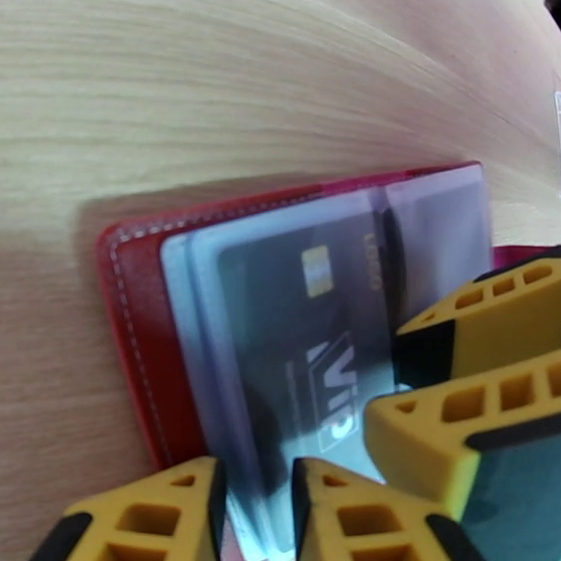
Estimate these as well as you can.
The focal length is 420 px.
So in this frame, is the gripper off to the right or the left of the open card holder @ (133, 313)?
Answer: right
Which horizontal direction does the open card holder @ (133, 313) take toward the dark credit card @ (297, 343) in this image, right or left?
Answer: right
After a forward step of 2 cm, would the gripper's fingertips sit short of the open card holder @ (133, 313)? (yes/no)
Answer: no
